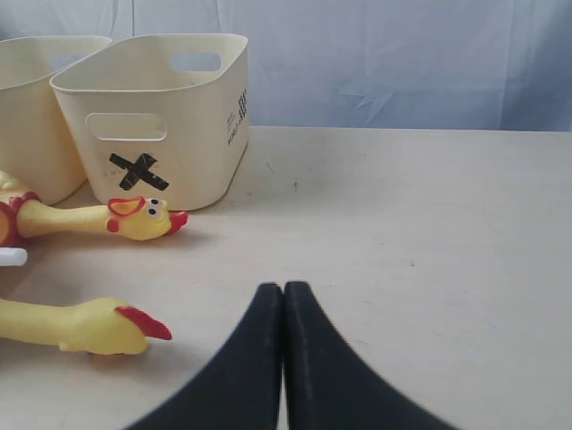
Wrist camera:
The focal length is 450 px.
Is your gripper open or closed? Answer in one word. Closed
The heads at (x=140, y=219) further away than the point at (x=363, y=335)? yes
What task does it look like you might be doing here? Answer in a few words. Putting rubber chickens into a bin
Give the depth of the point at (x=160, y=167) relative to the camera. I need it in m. 0.457
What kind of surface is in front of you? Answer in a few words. A plain, light-coloured tabletop
